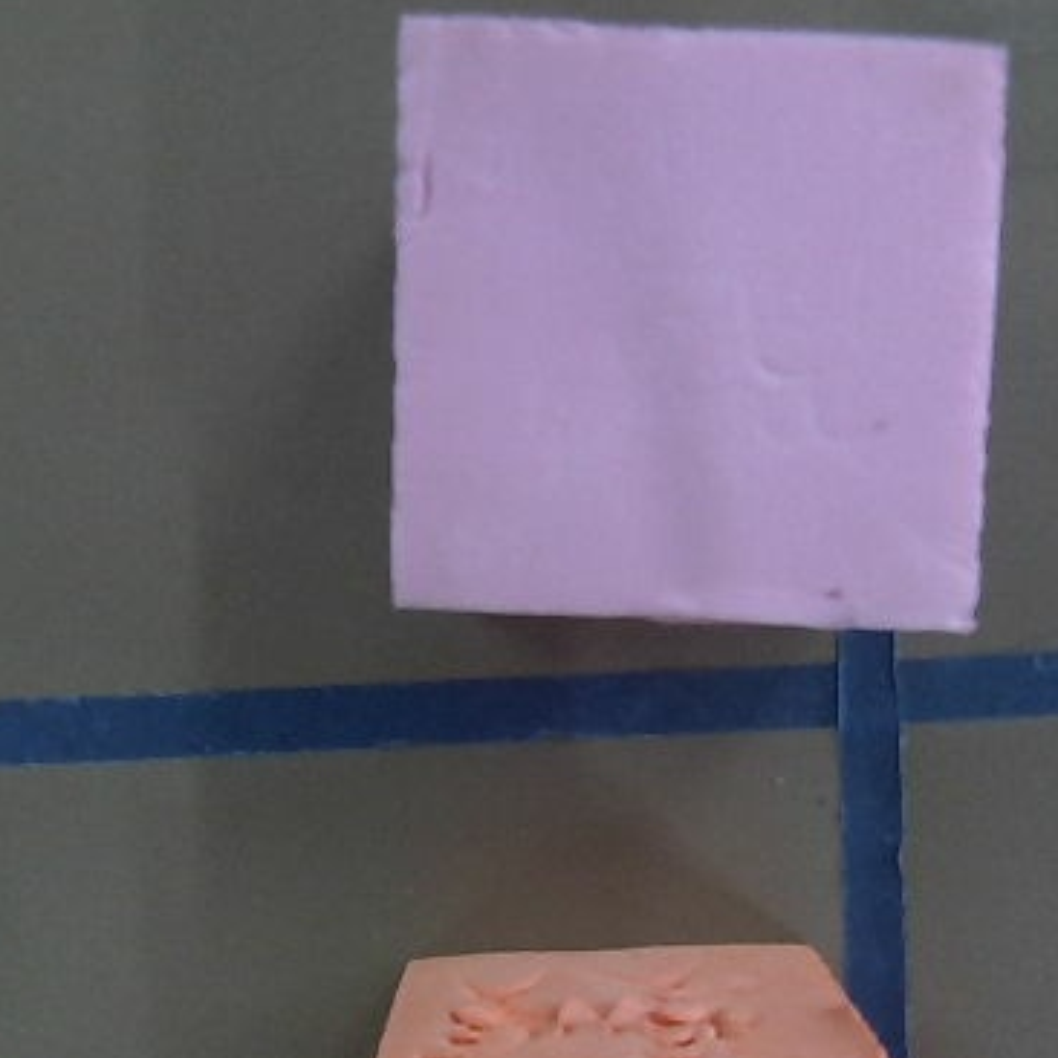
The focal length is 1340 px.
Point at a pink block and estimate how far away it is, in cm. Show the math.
Location: (700, 255)
Edge pixels: (397, 311), (989, 337)
Apparent size = √((989 − 397)² + (337 − 311)²) = 593 px
True size ≈ 6.1 cm
Distance from the camera = focal length × true size / apparent size = 1340 × 6.1 / 593 = 13.8 cm
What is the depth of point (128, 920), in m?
0.201
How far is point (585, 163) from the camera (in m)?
0.136
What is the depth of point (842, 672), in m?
0.202
